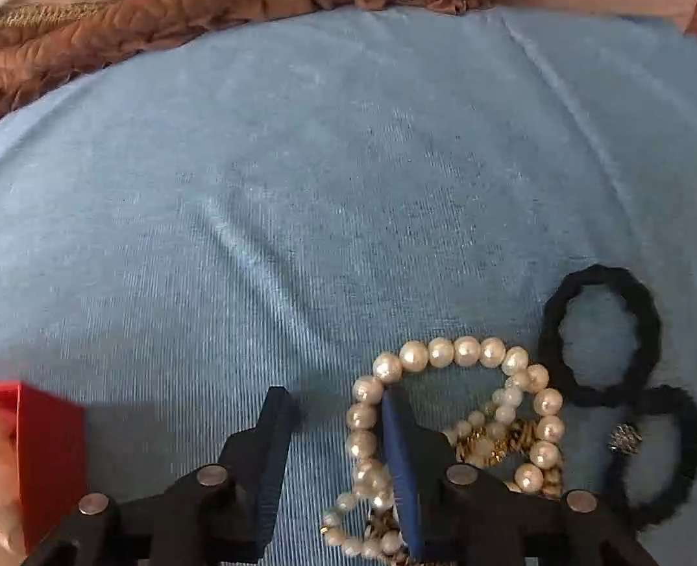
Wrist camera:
which is nearer, point (333, 240) or the red tray @ (48, 432)
Options: point (333, 240) | the red tray @ (48, 432)
the red tray @ (48, 432)

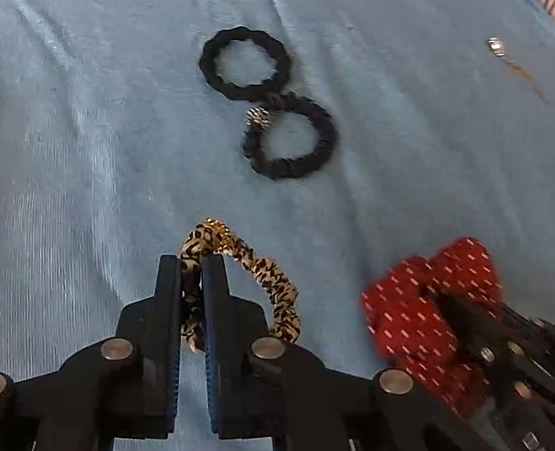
which is nearer, point (316, 248) or point (253, 342)
Options: point (316, 248) | point (253, 342)
point (253, 342)

